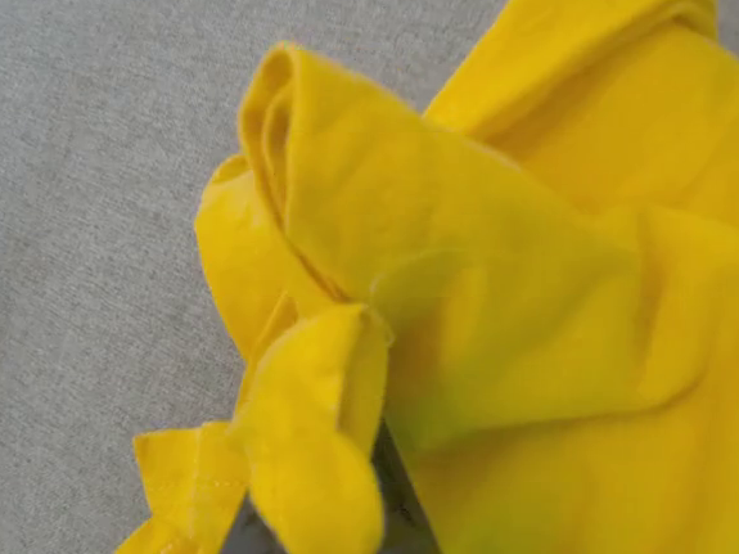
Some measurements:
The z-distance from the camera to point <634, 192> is 13.0 centimeters.
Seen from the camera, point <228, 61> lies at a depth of 17.9 centimeters.
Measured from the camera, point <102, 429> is 16.0 centimeters away.
